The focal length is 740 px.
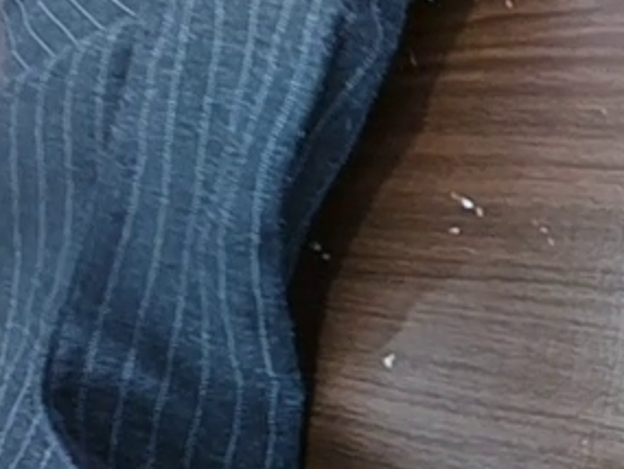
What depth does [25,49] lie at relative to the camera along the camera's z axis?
0.319 metres

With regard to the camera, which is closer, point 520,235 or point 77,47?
point 520,235

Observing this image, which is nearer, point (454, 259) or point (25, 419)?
point (454, 259)

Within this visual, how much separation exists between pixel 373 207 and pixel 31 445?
0.514ft

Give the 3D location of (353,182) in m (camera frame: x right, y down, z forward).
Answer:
(0.013, -0.016, 0.228)

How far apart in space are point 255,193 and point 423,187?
0.183ft

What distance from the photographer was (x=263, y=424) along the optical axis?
0.207 metres

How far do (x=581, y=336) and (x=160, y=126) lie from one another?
13.1cm

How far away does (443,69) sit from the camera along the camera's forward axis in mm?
224

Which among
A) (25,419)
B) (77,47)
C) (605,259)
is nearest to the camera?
(605,259)

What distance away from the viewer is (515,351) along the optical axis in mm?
189

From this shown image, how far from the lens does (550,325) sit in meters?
0.186

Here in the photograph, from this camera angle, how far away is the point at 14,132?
24.6 cm

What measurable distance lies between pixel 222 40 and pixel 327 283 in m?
0.078

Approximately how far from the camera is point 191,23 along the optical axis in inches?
8.08

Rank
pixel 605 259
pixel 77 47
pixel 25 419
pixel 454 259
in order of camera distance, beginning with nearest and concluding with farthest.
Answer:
pixel 605 259
pixel 454 259
pixel 77 47
pixel 25 419

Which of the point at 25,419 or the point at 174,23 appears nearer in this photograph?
the point at 174,23

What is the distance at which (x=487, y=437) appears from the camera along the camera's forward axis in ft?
0.610

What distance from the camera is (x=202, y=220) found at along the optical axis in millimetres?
206

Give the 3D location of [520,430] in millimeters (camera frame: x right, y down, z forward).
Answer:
(53, 51, 182)

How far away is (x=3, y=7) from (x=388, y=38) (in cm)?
26.3

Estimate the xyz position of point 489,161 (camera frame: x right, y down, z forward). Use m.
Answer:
(0.050, -0.021, 0.208)

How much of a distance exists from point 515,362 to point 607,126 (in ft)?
0.231
